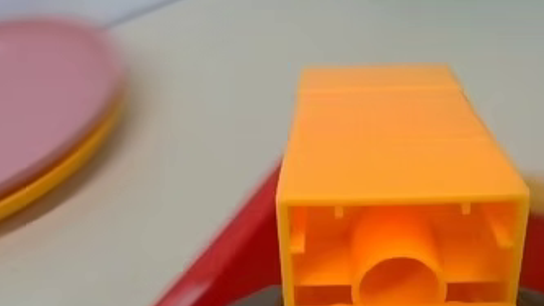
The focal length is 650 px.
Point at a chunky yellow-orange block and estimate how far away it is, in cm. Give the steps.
Pixel: (402, 203)
Endpoints: (285, 295), (515, 288)
Apparent size = sqrt((515 - 285)**2 + (295 - 288)**2) = 230 px
Actual size ~ 3.0 cm
Distance = focal length * actual size / apparent size = 650 * 3.0 / 230 = 8.5 cm
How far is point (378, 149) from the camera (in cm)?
9.5
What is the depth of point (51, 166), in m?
0.338
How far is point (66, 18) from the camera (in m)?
0.445
